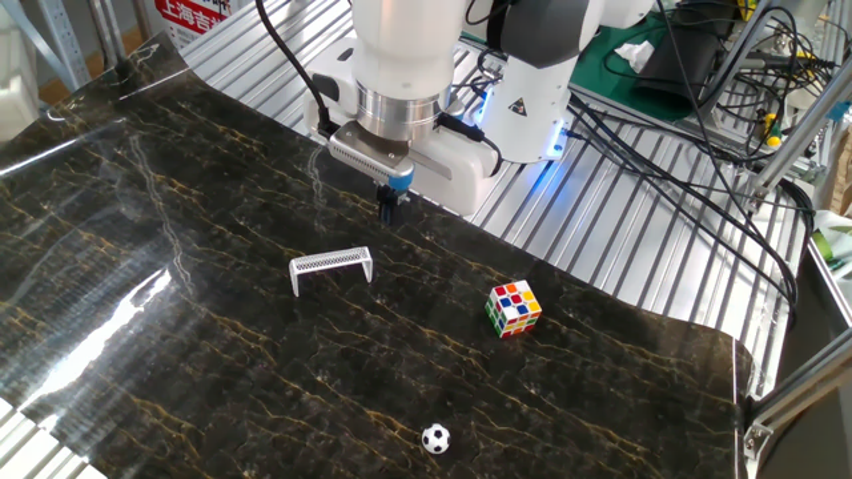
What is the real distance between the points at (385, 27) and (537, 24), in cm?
12.0
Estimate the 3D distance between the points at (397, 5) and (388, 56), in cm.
4.4
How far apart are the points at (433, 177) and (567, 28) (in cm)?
17.7
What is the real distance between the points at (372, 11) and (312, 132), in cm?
20.6
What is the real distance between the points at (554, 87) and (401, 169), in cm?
52.1
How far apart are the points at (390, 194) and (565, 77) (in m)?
0.504
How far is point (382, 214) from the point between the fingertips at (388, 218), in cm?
1.8
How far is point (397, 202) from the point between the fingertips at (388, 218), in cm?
4.9
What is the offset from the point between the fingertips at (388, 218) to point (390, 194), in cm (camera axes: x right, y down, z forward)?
0.6, -2.4, -5.0
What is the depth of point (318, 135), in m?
0.614
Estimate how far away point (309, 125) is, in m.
0.610
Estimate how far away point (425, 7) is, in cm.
42.2
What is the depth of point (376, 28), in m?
0.442
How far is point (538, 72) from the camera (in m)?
0.980
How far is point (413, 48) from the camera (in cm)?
44.7
